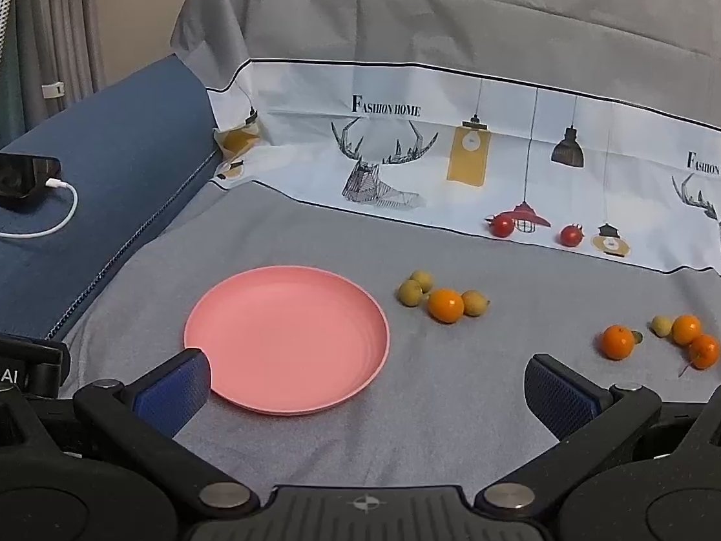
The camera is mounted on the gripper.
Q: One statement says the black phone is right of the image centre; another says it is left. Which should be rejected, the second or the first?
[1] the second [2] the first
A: 2
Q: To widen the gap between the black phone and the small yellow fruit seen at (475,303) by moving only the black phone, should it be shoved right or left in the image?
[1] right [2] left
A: 2
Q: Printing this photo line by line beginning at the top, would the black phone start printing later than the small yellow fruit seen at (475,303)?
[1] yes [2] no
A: 2
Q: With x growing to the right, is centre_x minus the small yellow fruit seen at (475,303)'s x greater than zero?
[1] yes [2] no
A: 2
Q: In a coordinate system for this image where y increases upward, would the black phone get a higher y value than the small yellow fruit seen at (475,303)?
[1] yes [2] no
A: 1
